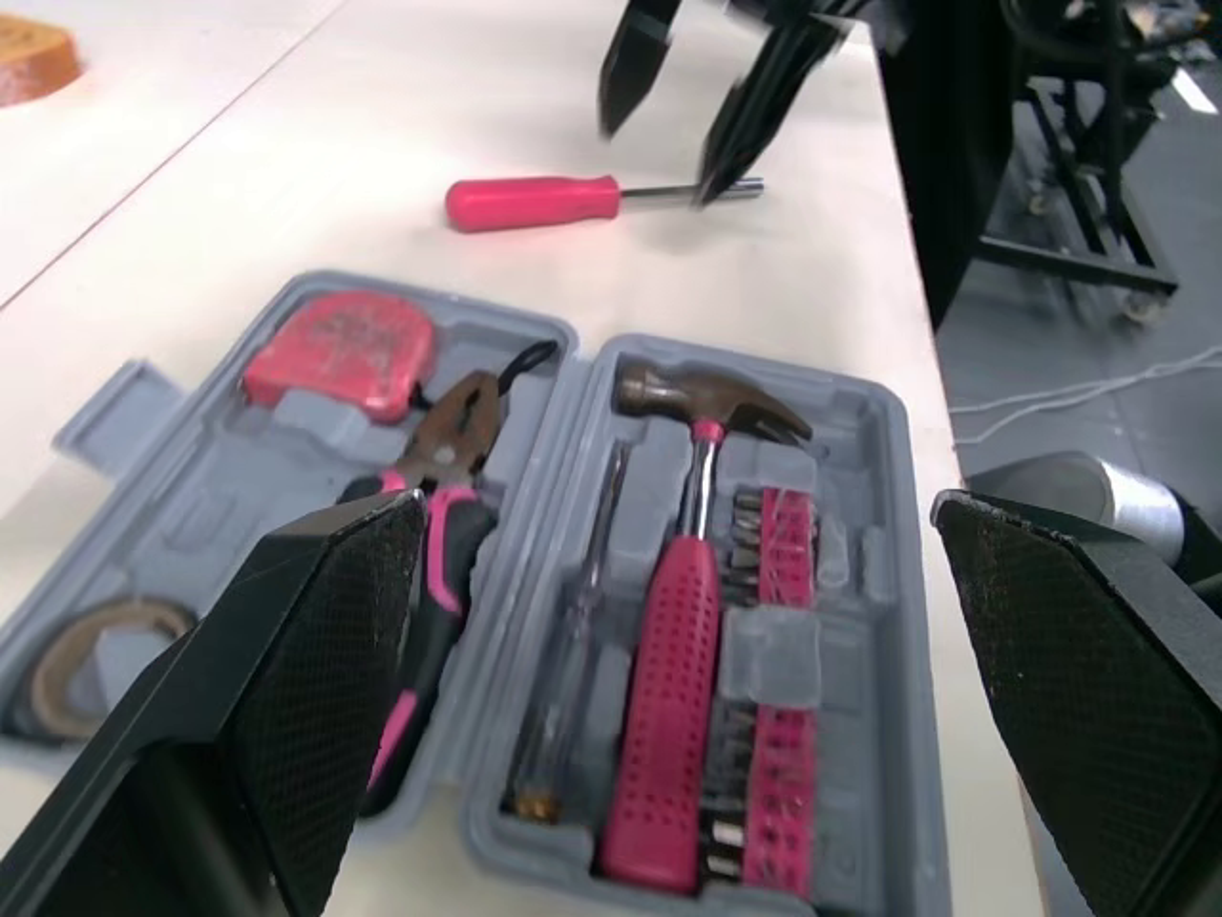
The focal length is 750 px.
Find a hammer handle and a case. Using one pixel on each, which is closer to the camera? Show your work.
Hammer handle: at (652, 839), depth ≈ 18.0 cm
Case: at (214, 469), depth ≈ 24.6 cm
Comparison: 18.0 < 24.6
Answer: hammer handle
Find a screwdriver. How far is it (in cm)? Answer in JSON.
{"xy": [482, 205], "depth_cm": 35.5}
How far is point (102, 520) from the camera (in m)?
0.22
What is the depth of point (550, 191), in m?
0.37
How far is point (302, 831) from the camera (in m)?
0.07
